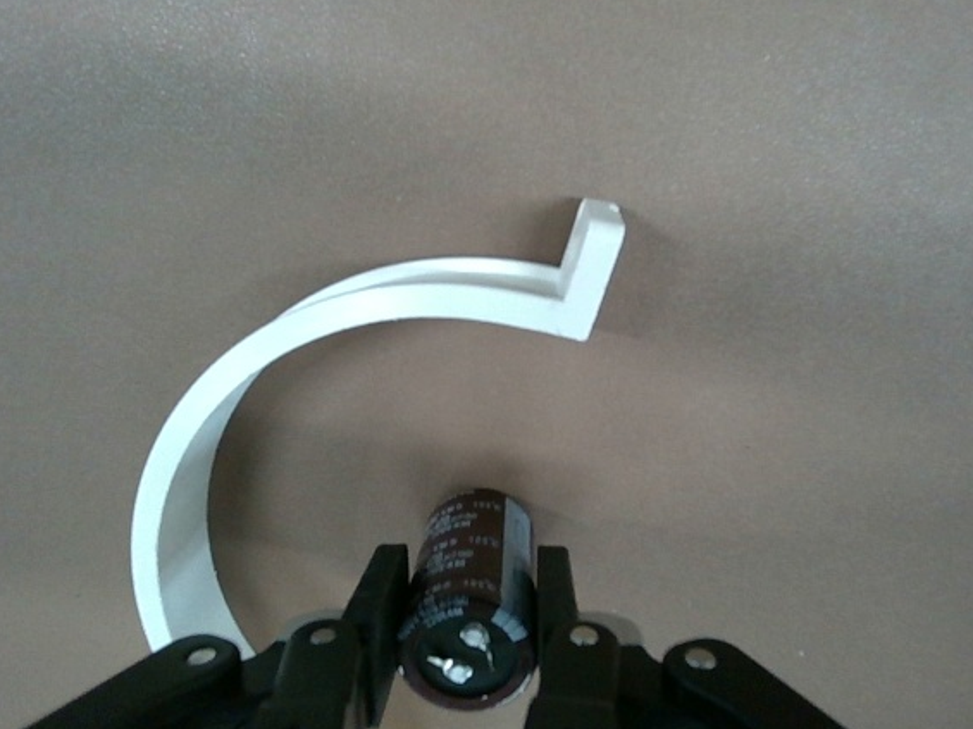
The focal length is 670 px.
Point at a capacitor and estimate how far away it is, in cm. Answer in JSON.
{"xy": [469, 583], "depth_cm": 13.8}
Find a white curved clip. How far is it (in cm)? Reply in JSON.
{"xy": [290, 331], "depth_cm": 13.7}
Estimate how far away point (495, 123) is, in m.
0.15
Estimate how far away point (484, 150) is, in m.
0.15
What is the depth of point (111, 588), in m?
0.19
